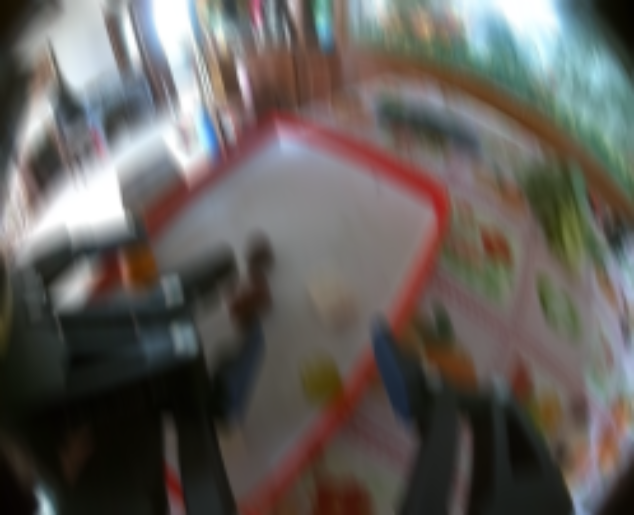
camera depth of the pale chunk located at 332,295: 14.4 centimeters.
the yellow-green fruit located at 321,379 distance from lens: 12.3 centimeters.
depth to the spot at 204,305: 9.4 centimeters.
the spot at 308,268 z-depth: 17.6 centimeters.
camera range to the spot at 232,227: 19.6 centimeters.
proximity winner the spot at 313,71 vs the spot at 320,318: The spot at 320,318.
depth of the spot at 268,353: 14.6 centimeters.
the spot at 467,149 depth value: 26.3 centimeters.
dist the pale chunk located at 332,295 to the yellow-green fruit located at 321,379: 5.0 centimeters.
